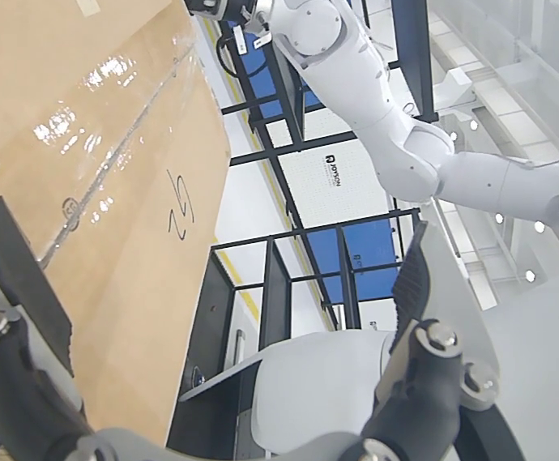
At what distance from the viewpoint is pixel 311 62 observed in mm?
578

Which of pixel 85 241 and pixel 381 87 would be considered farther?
pixel 381 87

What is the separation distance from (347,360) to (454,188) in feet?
1.089

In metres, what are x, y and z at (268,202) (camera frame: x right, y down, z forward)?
(-0.098, -0.240, 3.397)

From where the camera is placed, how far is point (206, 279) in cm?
193.1

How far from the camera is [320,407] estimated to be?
0.532 meters

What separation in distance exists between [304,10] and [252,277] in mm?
2202

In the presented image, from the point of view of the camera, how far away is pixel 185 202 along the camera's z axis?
0.835 feet

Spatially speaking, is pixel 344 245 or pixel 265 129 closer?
pixel 344 245

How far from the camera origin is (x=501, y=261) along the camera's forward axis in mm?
4562

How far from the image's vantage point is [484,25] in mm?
4834

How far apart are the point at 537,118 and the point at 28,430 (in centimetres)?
509.1

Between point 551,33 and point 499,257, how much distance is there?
2.444 metres

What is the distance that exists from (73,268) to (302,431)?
475 mm

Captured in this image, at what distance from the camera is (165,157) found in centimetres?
23.5

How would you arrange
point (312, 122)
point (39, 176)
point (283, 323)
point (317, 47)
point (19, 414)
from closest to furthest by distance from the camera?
point (19, 414) → point (39, 176) → point (317, 47) → point (283, 323) → point (312, 122)

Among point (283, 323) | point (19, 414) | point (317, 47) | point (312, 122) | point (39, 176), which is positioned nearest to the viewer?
point (19, 414)

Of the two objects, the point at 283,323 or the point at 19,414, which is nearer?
the point at 19,414

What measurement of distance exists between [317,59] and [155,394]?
527 millimetres

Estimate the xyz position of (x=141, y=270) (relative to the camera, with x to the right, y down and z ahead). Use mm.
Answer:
(-69, 20, 188)

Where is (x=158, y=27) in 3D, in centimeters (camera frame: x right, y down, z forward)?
(-8.3, -14.2, 25.3)

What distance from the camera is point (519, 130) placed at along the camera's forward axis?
4.247 metres

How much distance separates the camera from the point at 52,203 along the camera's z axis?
133mm
